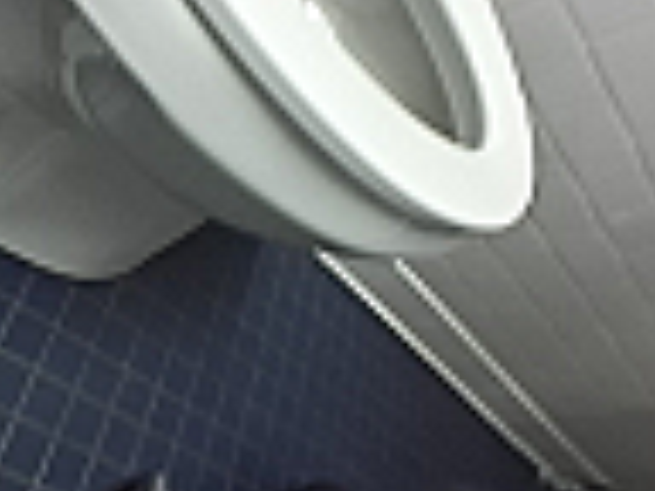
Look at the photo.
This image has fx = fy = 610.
Is the camera closer to point [651, 167] than to point [78, 214]? (Y/N) N.
Is the camera closer to point [617, 460] than to point [501, 10]? (Y/N) N.
Is the camera closer to point [631, 419] than to point [562, 194]? (Y/N) N.
How far away from the viewer does point [637, 187] sit? Answer in m. 0.849
